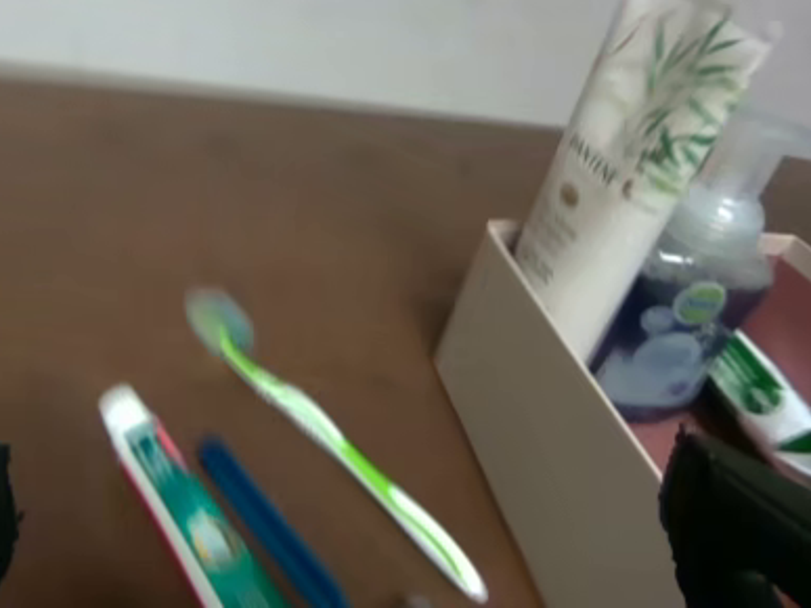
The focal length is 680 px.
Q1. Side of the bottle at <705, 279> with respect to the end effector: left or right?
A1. right

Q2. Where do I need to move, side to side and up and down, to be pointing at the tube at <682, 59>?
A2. 0.122 metres right, then 0.023 metres up

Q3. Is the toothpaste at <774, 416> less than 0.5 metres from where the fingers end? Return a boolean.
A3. true

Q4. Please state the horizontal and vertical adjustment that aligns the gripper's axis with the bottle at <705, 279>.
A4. 0.169 metres right, then 0.080 metres down

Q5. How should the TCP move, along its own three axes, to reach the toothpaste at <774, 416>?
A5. 0.208 metres right, then 0.142 metres down, then 0.174 metres forward

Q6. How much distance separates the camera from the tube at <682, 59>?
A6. 0.232 metres

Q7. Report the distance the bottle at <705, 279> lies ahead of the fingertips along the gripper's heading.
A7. 0.192 metres

